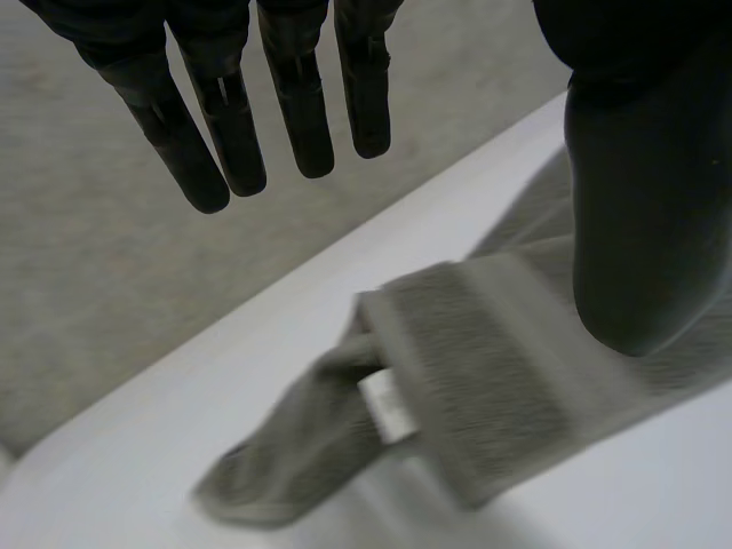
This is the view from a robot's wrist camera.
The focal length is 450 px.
How far does the camera sit from the point at <318, 203>? Tell me briefly.
Around 76.1cm.
Could you estimate how far the point at <448, 206> is from the camera? Tell me briefly.
Maybe 68.4cm.
What's the depth to the point at <265, 244>? Tell me briefly.
About 73.0cm.
In three-dimensional space, how far apart are the point at <74, 78> and the point at <26, 345>? Tell me briefly.
About 36.6cm.
Is the point at <32, 256> more than 80cm from where the picture was taken?
no
If I'm looking through this camera, how far away is the point at <541, 132>? Answer in a sentence.
It's about 79.2cm away.
Tell me if the point at <74, 78> is nearer to the camera than 100cm.
yes
